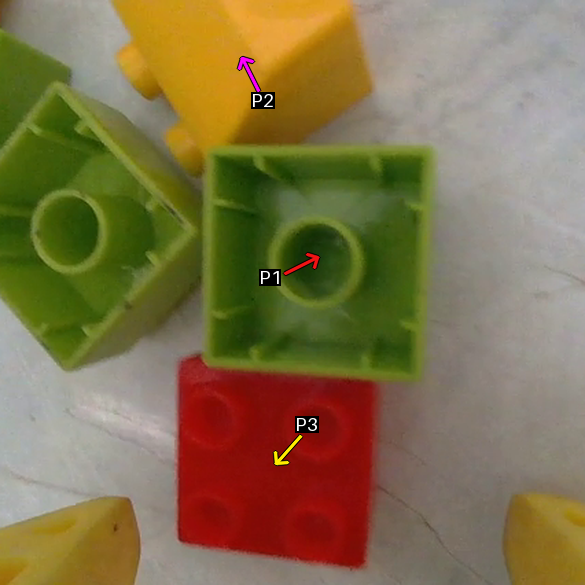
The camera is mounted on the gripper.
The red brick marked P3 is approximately 31mm in width.
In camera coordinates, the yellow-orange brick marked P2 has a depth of 67mm.
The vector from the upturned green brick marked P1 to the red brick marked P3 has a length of 32mm.
